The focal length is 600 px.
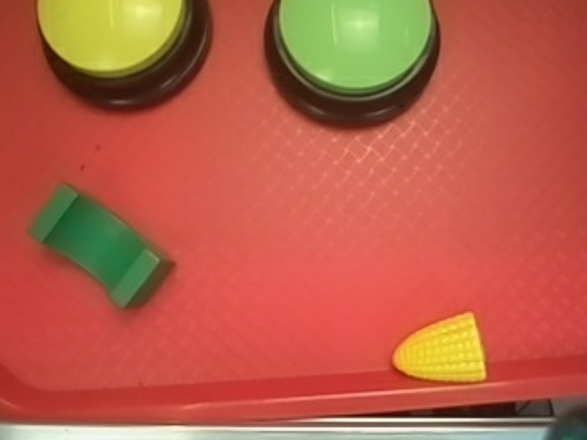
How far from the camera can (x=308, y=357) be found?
31.0 centimetres

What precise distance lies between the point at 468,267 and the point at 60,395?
22.6 cm

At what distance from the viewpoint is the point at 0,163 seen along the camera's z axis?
333mm

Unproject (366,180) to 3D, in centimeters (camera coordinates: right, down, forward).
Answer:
(3.9, -2.2, 32.3)

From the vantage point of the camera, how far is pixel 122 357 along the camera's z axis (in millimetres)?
314

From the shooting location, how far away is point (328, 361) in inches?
12.18

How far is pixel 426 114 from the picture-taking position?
32.7 centimetres

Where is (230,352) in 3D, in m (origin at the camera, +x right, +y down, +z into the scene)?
(-0.033, 0.069, 0.312)

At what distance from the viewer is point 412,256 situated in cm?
31.5

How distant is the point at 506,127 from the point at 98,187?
0.22m

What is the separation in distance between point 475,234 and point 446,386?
82 mm

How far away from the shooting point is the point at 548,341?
306 mm

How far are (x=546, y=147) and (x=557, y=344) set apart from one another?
107mm

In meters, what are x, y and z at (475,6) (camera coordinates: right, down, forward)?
(0.100, -0.119, 0.335)

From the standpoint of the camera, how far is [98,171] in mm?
329

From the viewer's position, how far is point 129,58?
0.30 metres

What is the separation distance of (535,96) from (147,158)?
0.698ft

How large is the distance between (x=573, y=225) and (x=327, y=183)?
0.14 meters
